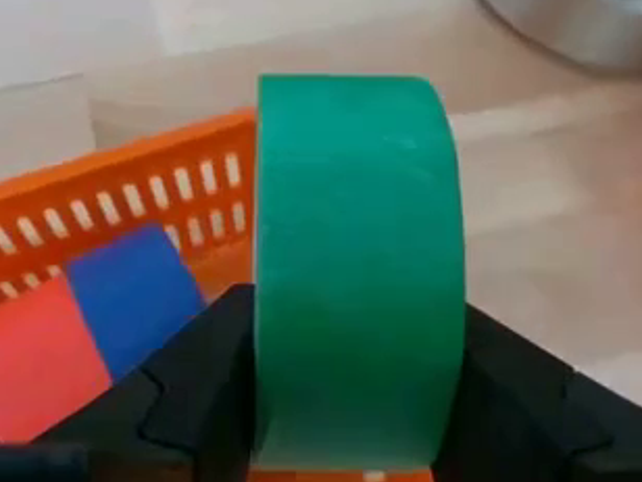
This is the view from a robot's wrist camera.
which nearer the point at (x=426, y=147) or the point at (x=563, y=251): point at (x=426, y=147)
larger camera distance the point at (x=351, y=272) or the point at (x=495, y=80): point at (x=495, y=80)
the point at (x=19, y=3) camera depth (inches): 9.8
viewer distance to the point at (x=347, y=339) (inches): 3.2
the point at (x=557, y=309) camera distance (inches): 8.8
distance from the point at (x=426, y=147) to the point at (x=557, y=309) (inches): 6.0
